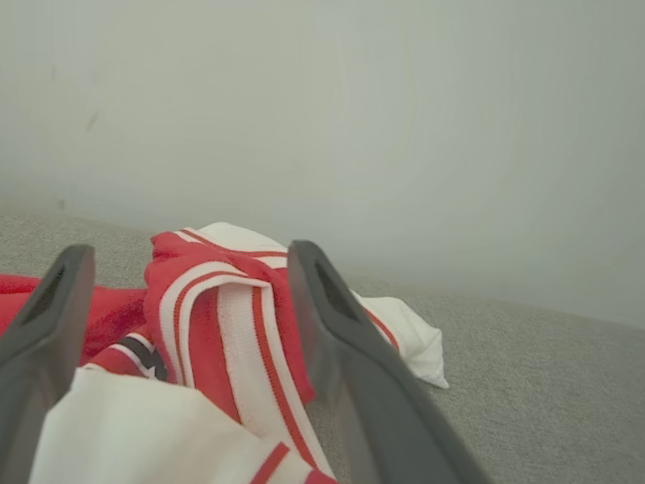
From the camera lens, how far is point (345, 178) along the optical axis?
0.421 metres

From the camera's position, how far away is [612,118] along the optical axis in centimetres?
41.1

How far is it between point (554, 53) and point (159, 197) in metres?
0.319

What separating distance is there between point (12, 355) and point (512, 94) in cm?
39.7

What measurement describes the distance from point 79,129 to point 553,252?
420 mm

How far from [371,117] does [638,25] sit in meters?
0.182

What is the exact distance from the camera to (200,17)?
34.8cm

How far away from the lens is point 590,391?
275 millimetres

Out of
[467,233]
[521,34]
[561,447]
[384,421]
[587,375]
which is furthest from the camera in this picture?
[467,233]

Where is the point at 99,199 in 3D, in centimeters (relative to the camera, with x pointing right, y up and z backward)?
(-20.0, 3.9, -41.1)

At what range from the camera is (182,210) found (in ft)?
1.393

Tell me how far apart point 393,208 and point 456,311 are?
14.6 cm

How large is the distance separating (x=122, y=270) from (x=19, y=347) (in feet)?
0.659

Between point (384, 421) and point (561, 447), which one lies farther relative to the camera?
point (561, 447)

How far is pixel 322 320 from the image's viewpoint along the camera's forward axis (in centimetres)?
9.0

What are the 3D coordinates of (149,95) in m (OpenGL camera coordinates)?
(-0.136, 0.119, -0.372)

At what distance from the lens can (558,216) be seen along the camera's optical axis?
451 millimetres

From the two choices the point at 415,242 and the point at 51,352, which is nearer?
the point at 51,352

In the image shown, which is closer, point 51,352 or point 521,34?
point 51,352

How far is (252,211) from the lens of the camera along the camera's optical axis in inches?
16.92

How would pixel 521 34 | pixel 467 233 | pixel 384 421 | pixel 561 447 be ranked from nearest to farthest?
pixel 384 421 → pixel 561 447 → pixel 521 34 → pixel 467 233

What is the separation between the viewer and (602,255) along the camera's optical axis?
473 millimetres

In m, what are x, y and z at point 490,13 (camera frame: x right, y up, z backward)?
(0.113, 0.157, -0.367)
